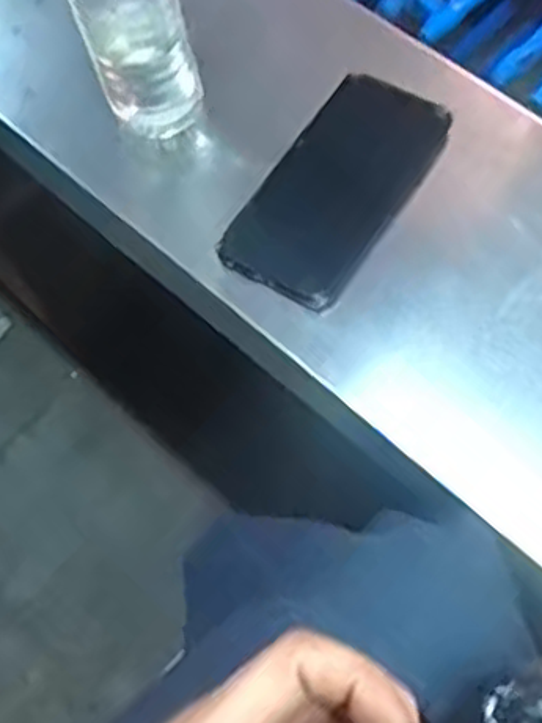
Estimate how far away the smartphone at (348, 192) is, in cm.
57.8
